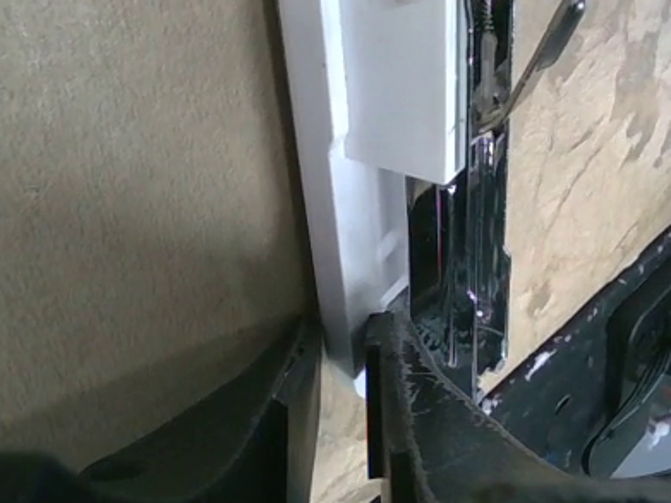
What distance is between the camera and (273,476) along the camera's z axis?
8.0 cm

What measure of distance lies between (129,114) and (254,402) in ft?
0.14

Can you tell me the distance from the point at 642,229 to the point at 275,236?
0.18 meters

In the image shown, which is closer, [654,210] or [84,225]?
[84,225]

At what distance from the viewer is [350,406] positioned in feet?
0.59

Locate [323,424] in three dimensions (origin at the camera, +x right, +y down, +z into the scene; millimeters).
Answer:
(-2, 40, 174)

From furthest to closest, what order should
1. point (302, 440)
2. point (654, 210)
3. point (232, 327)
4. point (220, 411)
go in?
point (654, 210), point (232, 327), point (302, 440), point (220, 411)

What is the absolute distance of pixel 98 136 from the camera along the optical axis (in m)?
0.10

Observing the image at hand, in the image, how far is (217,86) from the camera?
0.11 meters

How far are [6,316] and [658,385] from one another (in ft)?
0.96

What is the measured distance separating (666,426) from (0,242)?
358 mm

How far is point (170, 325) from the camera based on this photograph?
12.9 centimetres

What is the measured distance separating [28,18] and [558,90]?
136 mm

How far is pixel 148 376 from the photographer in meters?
0.13

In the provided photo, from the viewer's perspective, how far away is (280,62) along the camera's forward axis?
0.395ft

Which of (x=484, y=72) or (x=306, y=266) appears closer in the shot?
(x=484, y=72)

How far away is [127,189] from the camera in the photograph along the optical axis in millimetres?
111

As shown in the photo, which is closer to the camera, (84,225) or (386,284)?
(84,225)

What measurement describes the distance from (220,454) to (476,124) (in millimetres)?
76

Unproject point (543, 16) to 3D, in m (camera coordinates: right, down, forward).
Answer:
(0.049, -0.055, 0.167)

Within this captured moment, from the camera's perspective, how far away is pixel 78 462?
0.13m

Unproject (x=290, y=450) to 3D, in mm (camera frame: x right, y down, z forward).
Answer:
(-6, 26, 99)

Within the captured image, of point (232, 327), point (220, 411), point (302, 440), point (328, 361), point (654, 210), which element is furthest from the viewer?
point (654, 210)
